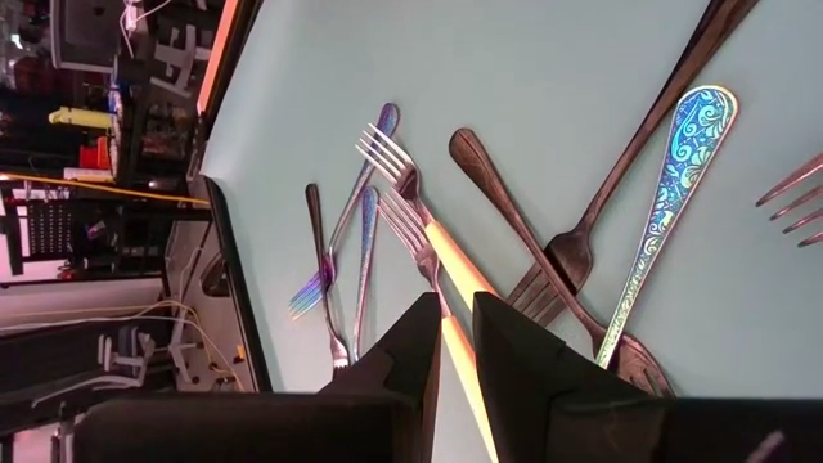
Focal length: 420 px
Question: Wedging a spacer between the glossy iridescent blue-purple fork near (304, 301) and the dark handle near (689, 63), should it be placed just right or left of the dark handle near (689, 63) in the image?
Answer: left

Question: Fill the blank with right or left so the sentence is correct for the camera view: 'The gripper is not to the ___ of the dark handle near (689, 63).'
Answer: right

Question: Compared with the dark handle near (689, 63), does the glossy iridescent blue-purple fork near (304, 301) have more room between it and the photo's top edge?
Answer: yes

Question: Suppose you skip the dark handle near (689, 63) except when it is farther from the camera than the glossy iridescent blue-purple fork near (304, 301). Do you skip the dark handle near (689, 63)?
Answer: yes

